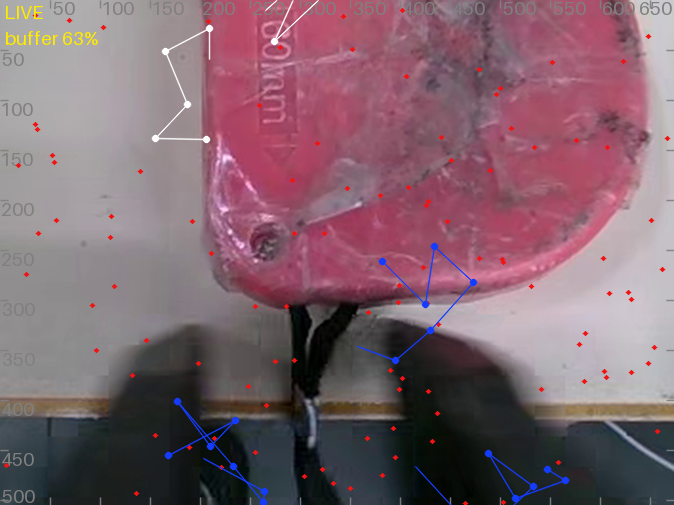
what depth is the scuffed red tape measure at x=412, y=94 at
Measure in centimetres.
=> Relative to the camera, the scuffed red tape measure at x=412, y=94 sits at a depth of 10.1cm.
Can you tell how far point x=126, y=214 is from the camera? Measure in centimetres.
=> Relative to the camera, point x=126, y=214 sits at a depth of 10.7cm.
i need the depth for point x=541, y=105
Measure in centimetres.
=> The scene depth at point x=541, y=105 is 10.2cm.
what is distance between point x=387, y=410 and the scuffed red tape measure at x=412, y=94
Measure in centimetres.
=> Point x=387, y=410 and the scuffed red tape measure at x=412, y=94 sit about 4.2cm from each other.
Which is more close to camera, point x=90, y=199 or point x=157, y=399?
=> Of point x=90, y=199 and point x=157, y=399, the shallower in depth is point x=157, y=399.
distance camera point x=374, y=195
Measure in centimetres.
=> Point x=374, y=195 appears at a camera distance of 9.7cm.
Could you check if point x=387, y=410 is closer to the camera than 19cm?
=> yes
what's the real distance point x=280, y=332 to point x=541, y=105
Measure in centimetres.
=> Point x=541, y=105 lies at a distance from point x=280, y=332 of about 4.6cm.
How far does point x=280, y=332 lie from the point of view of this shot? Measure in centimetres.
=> The range from the camera to point x=280, y=332 is 10.5cm.
